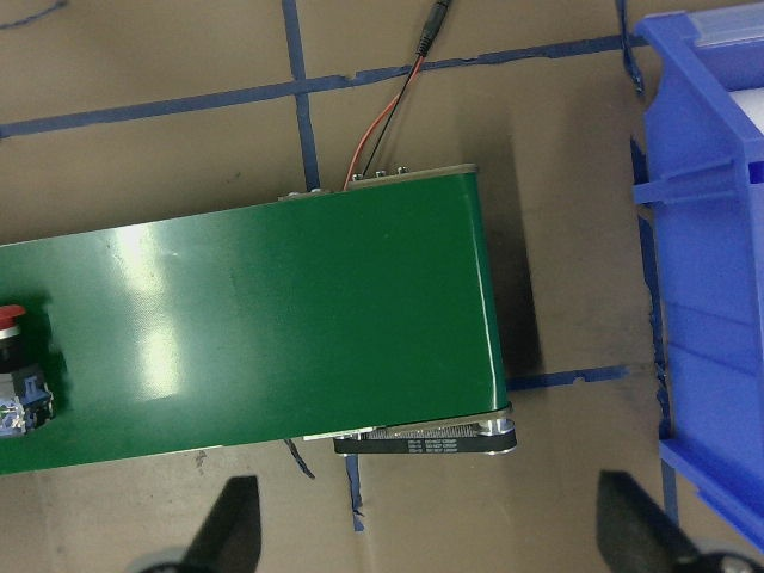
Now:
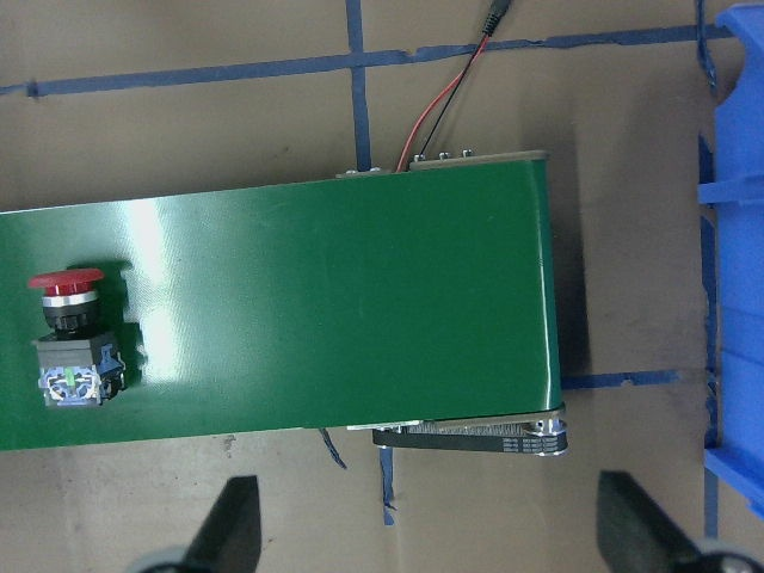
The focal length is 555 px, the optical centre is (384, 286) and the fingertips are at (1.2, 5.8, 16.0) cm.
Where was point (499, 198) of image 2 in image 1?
[435, 212]
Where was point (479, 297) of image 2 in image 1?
[421, 307]
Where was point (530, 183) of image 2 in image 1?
[464, 195]
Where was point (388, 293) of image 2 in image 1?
[332, 307]
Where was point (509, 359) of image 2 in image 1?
[453, 364]
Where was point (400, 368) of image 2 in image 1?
[349, 378]
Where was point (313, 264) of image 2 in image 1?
[256, 284]
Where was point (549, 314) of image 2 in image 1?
[490, 319]
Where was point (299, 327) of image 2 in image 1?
[239, 345]
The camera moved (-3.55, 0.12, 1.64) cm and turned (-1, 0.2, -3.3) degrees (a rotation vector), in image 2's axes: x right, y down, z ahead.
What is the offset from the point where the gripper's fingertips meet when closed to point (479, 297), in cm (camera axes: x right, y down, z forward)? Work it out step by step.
Match in image 1: (421, 307)
Lens distortion: small
With the camera's turn undone = (421, 307) rotated by (1, -0.2, 3.3) degrees = (418, 299)
Parallax in x = 418 − 479 = -61 px
Pixels from centre = 418 − 384 = 34 px
Depth = (focal length × move right − pixels from centre × move ahead) / parallax = (555 × (-3.55) − 34 × 1.64) / (-61) = (-1970.25 − 55.76) / (-61) = -2026.01 / (-61) = 33.2 cm
Right of the camera = (x − centre x) × depth / focal length = (479 − 384) × 33.2 / 555 = 5.7 cm
Down from the camera = (y − centre y) × depth / focal length = (297 − 286) × 33.2 / 555 = 0.7 cm
Offset = (right, down, depth) − fingertips = (5.7, 0.7, 33.2) − (1.2, 5.8, 16.0) = (4.5, -5.1, 17.2) cm
Would closing now pinch that exact spot? no
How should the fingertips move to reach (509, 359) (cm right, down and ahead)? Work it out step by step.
Match in image 1: (453, 364)
Lens distortion: small
With the camera's turn undone = (453, 364) rotated by (1, -0.2, 3.3) degrees = (447, 358)
Parallax in x = 447 − 509 = -62 px
Pixels from centre = 447 − 384 = 63 px
Depth = (focal length × move right − pixels from centre × move ahead) / parallax = (555 × (-3.55) − 63 × 1.64) / (-62) = (-1970.25 − 103.32) / (-62) = -2073.57 / (-62) = 33.4 cm
Right of the camera = (x − centre x) × depth / focal length = (509 − 384) × 33.4 / 555 = 7.5 cm
Down from the camera = (y − centre y) × depth / focal length = (359 − 286) × 33.4 / 555 = 4.4 cm
Offset = (right, down, depth) − fingertips = (7.5, 4.4, 33.4) − (1.2, 5.8, 16.0) = (6.3, -1.4, 17.4) cm
Would closing now pinch that exact spot? no
